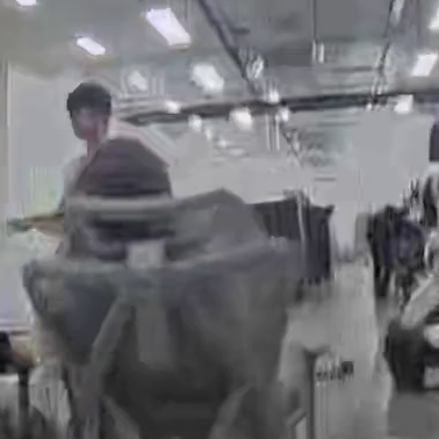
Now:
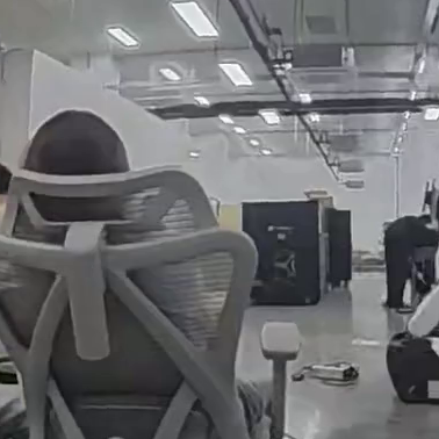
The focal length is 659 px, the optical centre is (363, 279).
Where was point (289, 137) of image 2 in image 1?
[260, 136]
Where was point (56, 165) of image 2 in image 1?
[108, 190]
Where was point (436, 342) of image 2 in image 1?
[428, 331]
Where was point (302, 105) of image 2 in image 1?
[272, 104]
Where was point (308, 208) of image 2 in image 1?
[287, 207]
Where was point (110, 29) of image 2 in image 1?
[79, 39]
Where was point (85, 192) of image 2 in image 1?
[143, 214]
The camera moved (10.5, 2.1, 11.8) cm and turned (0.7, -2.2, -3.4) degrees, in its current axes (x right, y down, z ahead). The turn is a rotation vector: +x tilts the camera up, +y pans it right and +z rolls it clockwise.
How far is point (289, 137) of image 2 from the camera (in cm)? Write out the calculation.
Same point in image 1: (260, 136)
Lens distortion: small
Corrected for the turn = (260, 136) rotated by (-0.7, 2.2, 3.4) degrees = (294, 140)
Parallax in x = 294 - 289 = 5 px, too small to triangulate
Depth by eye: about 768.2 cm
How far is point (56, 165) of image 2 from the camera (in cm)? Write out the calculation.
Same point in image 1: (108, 190)
Lens distortion: too large to triangulate
Depth by eye: about 101.1 cm
